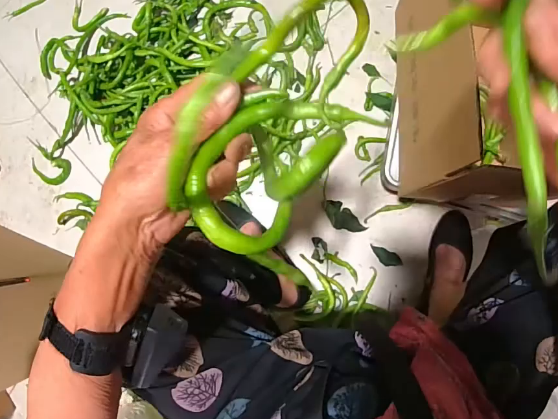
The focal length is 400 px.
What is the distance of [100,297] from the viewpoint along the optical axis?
247 mm

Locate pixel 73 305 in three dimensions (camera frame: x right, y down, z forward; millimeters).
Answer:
(-143, 64, 244)

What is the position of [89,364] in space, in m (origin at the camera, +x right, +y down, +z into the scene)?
(-0.135, 0.107, 0.244)

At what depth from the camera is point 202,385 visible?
1.163 ft

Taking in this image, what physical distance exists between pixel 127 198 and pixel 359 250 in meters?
0.557

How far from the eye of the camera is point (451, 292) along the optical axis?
0.615 meters

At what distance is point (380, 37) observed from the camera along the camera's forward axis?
0.744 meters

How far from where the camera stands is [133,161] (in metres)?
0.239

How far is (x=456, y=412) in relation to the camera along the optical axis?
0.339 meters

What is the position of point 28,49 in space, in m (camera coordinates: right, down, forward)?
(-0.648, -0.428, 0.829)

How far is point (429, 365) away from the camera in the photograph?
39.4cm

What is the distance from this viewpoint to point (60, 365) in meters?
0.241

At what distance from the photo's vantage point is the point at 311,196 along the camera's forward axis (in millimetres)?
733
